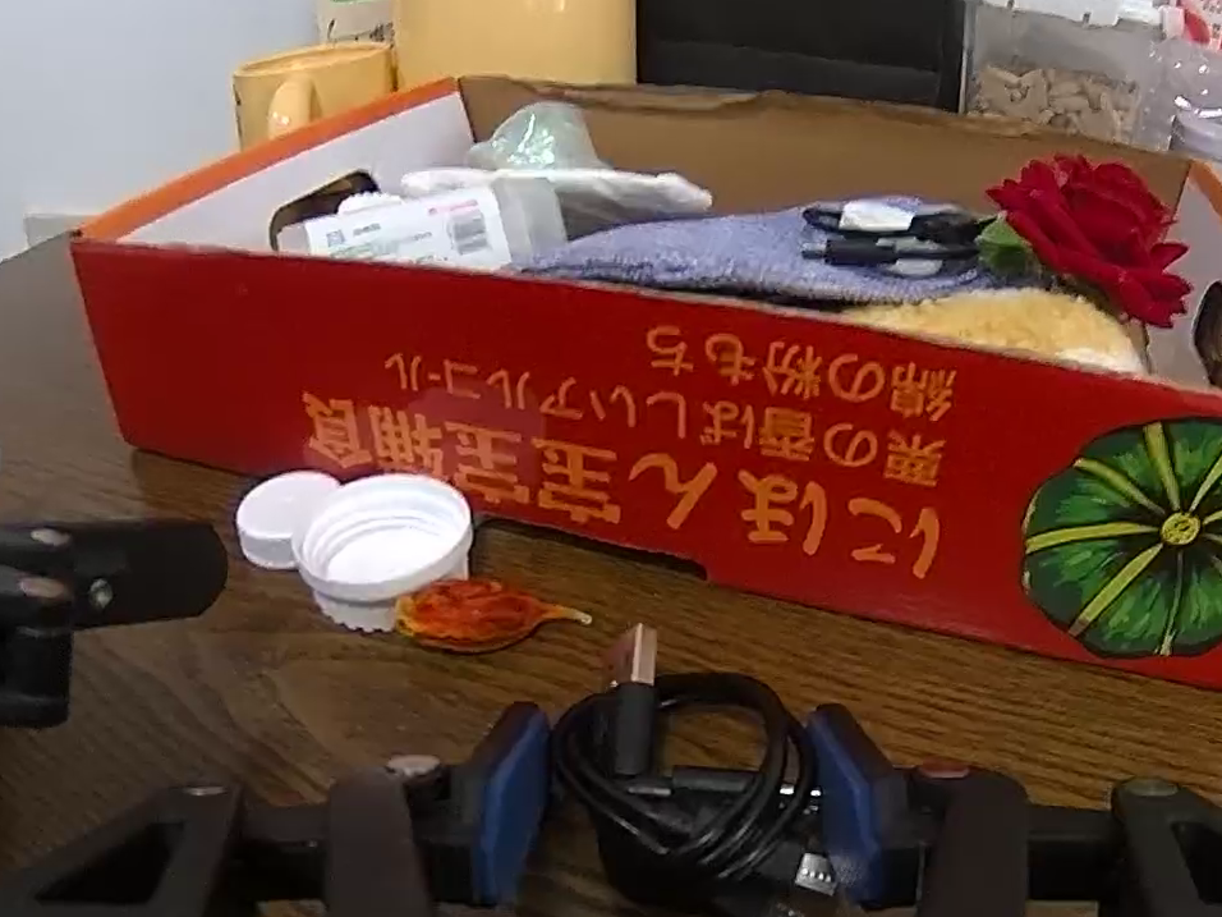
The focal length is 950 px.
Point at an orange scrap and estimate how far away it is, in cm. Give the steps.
Pixel: (472, 610)
Endpoints: (396, 615), (588, 615)
Size in the image = 588 - 396 = 192 px
Actual size: about 4.1 cm
Distance = focal length * actual size / size in the image = 950 * 4.1 / 192 = 20.3 cm
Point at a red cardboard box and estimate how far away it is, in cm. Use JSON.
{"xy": [679, 409], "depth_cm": 19.0}
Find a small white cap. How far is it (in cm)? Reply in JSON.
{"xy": [280, 519], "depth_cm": 22.0}
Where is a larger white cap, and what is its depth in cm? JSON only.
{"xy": [384, 549], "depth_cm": 20.2}
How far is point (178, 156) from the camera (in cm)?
92.9
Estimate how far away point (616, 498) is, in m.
0.209
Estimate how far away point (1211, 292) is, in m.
0.272
